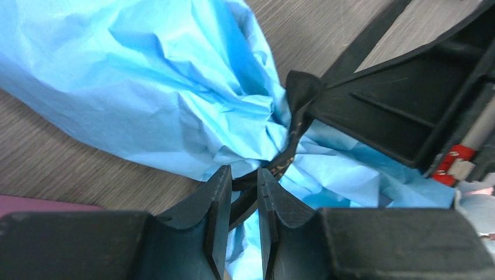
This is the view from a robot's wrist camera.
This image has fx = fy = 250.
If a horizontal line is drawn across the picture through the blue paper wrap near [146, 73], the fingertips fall below it.
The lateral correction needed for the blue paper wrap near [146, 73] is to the left.
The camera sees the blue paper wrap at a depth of 130 millimeters.
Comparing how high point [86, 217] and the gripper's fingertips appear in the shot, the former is lower.
